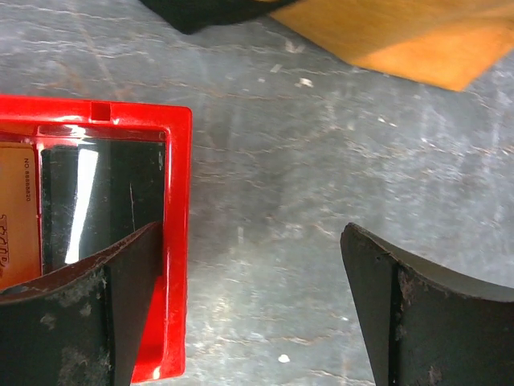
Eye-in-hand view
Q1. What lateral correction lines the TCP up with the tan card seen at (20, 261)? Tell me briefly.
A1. Roughly 105 millimetres to the left.

